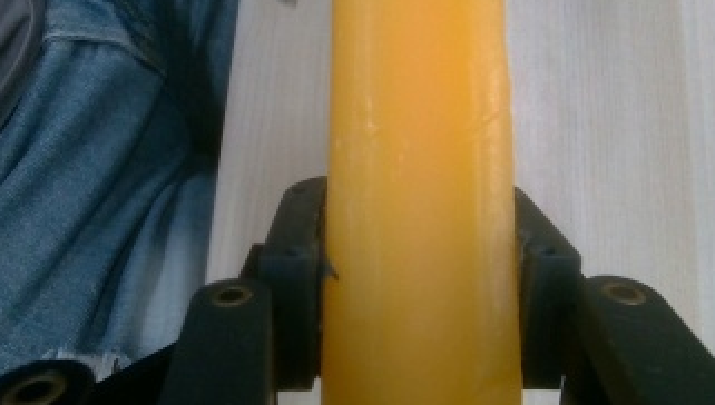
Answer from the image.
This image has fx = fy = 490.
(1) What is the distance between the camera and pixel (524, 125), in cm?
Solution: 19.4 cm.
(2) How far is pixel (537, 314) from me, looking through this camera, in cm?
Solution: 7.1 cm.
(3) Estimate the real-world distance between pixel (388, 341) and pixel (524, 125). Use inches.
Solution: 5.9 in.
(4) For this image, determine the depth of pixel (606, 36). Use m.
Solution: 0.200 m.
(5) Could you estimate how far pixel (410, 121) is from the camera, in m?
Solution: 0.067 m.
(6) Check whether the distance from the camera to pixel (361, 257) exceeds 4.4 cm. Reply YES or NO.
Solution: YES.
